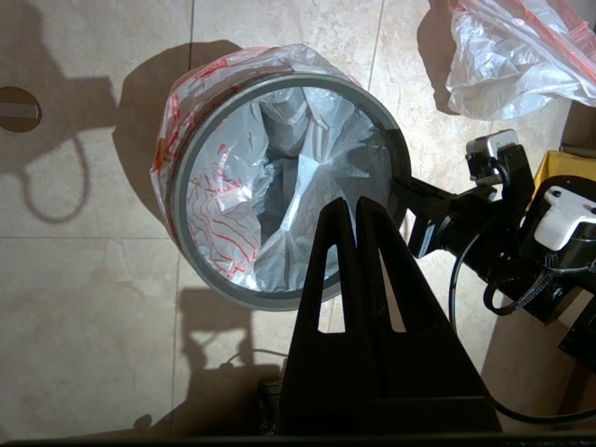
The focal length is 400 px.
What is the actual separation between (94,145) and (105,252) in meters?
0.17

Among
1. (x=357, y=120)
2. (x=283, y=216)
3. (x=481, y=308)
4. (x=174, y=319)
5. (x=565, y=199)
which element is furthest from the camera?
(x=481, y=308)

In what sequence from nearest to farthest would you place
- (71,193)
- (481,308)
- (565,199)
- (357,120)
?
(565,199)
(357,120)
(71,193)
(481,308)

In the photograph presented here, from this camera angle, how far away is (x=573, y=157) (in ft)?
2.74

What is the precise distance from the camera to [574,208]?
0.26m

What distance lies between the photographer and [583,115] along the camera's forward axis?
888 mm

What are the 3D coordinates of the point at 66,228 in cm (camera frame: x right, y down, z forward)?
(-35.7, 0.9, 63.3)

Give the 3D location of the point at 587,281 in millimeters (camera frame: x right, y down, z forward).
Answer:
(210, 42, 280)

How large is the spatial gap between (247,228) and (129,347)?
38.9 cm

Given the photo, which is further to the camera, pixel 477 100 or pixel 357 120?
pixel 477 100

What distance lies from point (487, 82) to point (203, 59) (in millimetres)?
449

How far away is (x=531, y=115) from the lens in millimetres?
843

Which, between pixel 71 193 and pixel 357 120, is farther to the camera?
pixel 71 193

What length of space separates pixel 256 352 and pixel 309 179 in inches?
17.08

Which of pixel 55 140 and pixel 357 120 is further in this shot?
pixel 55 140

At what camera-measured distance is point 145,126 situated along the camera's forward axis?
2.060 feet

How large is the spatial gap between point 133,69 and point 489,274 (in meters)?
0.56

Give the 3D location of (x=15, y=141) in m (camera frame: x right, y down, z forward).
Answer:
(-0.400, -0.116, 0.583)

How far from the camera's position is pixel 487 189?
36.7cm

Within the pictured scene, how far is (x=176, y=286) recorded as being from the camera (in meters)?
0.71

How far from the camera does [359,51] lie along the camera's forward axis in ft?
2.28

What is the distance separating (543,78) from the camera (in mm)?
568

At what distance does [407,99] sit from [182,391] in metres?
0.70
